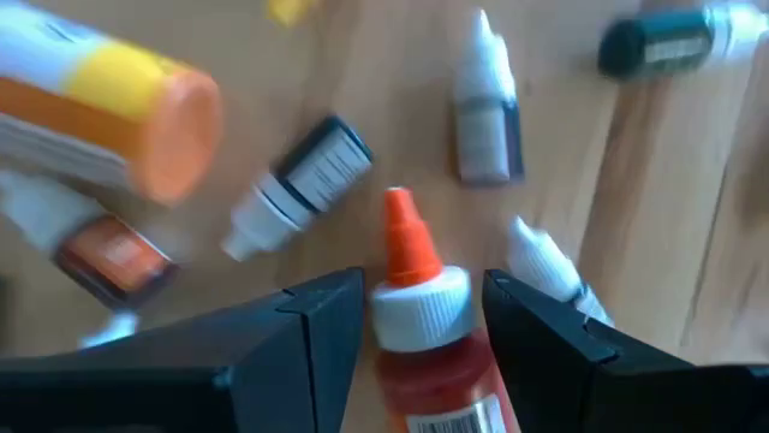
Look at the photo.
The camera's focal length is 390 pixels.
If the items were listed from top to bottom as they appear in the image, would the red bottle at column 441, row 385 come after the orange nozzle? Yes
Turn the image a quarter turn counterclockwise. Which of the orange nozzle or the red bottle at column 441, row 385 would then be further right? The red bottle
